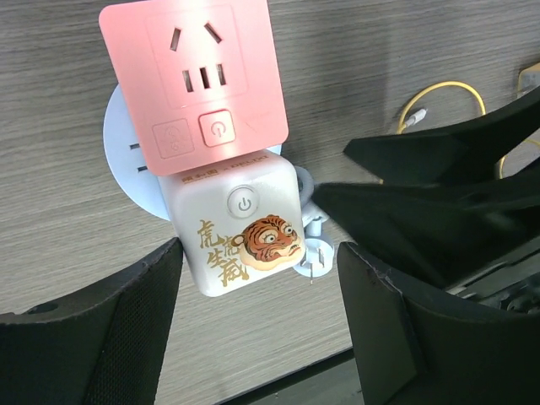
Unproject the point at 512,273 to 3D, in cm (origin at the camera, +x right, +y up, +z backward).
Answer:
(10.9, -3.1, -14.8)

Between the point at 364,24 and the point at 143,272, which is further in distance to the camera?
the point at 364,24

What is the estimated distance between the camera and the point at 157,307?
11.2cm

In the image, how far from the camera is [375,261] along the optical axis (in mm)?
114

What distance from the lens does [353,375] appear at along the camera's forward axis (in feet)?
1.241

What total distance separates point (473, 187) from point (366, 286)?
0.074 metres

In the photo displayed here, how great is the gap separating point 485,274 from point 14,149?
253mm

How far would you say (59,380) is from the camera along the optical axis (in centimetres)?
6.1

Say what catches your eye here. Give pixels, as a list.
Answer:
- round pale-blue socket [125, 161]

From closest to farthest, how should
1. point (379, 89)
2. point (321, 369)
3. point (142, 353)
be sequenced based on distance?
point (142, 353)
point (379, 89)
point (321, 369)

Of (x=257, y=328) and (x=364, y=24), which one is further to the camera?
(x=257, y=328)

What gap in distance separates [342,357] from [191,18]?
359mm

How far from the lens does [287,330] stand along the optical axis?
31.5cm

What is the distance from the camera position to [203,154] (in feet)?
0.434

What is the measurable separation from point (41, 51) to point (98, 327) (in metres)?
0.166

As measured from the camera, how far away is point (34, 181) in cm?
19.2

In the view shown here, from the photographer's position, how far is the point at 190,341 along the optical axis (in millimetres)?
279

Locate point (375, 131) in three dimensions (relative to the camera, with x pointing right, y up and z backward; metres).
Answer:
(0.083, 0.058, -0.262)
